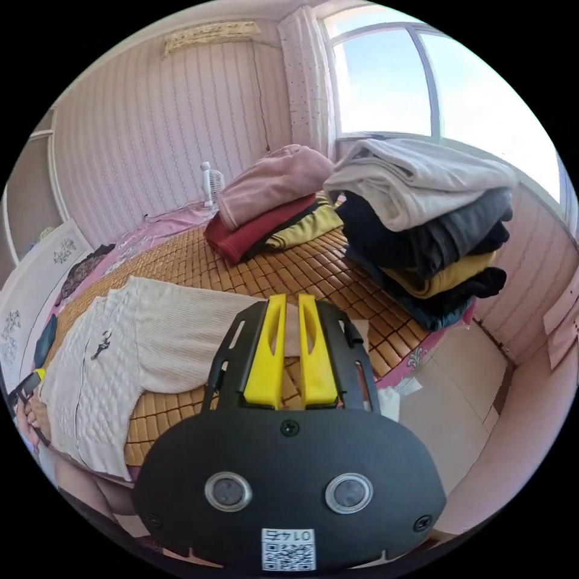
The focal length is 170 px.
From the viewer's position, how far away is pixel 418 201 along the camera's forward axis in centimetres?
10.6

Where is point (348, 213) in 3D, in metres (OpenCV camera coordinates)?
(0.093, -0.131, 0.248)

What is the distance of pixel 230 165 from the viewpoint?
133.2cm

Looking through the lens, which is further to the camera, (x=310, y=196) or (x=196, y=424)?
(x=310, y=196)

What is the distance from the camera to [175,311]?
300 mm

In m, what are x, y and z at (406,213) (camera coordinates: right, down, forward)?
(0.097, -0.068, 0.113)

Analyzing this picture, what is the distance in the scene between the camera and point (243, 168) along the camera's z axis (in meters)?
1.41

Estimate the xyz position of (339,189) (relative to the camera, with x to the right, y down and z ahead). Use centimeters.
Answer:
(7.1, -15.7, 21.8)

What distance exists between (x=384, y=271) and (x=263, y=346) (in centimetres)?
23.7

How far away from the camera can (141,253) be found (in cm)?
60.8

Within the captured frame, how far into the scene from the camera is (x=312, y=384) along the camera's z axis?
62mm

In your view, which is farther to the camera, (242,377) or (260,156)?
(260,156)

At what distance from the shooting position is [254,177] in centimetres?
38.1

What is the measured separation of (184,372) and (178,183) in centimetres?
182.1

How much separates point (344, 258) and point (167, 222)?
114.3 centimetres

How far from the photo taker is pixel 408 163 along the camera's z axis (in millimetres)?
104

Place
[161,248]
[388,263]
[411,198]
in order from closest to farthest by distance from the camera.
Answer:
1. [411,198]
2. [388,263]
3. [161,248]

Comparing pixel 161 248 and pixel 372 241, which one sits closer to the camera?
pixel 372 241

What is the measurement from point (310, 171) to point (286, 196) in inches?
3.52

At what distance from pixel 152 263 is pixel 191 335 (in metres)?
0.46

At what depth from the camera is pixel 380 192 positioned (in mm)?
138

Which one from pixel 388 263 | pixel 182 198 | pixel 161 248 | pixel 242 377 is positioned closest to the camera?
pixel 242 377

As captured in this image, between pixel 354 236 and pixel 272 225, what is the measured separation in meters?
0.21
